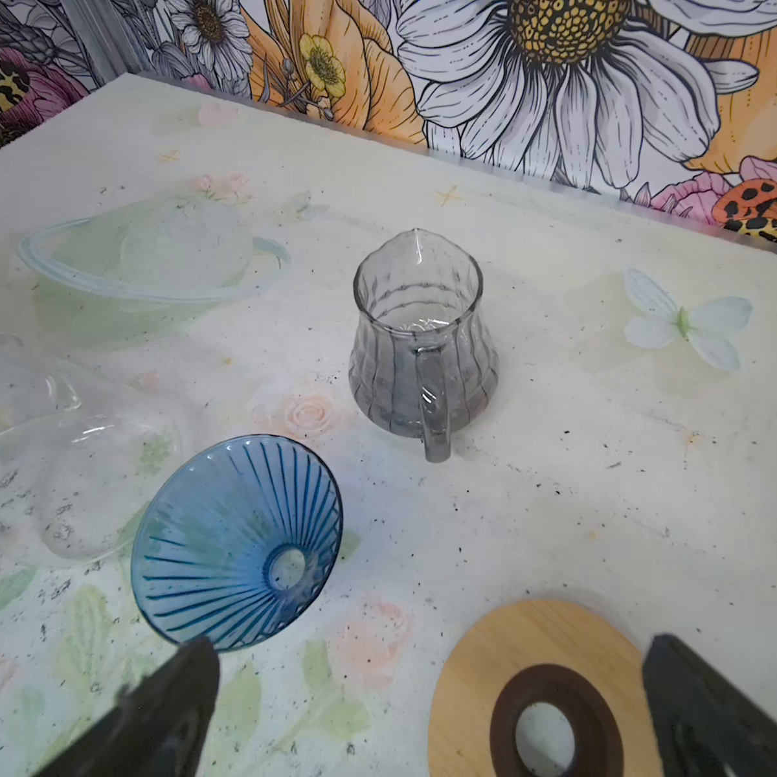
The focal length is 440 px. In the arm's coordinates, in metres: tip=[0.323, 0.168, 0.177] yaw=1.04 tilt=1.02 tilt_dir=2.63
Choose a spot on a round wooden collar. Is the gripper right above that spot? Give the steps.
Round wooden collar: pixel (541, 651)
Spot straight below the gripper: (439, 681)
Offset right in the image ≈ 0.053 m
Offset up in the image ≈ 0.011 m
Image right, in the arm's axes = (cos(yaw), sin(yaw)) = (cos(1.04), sin(1.04)) = (0.506, 0.862)
Image up, in the arm's axes = (-sin(yaw), cos(yaw)) = (-0.862, 0.506)
Move = offset right × image right + offset up × image up = 0.053 × (0.506, 0.862) + 0.011 × (-0.862, 0.506) = (0.017, 0.051) m
Goal = tip + move = (0.323, 0.168) + (0.017, 0.051) = (0.340, 0.219) m
Length of the move = √(0.017² + 0.051²) = 0.054 m
Lined up (within 0.02 m)? 0.054 ≥ 0.02, so no
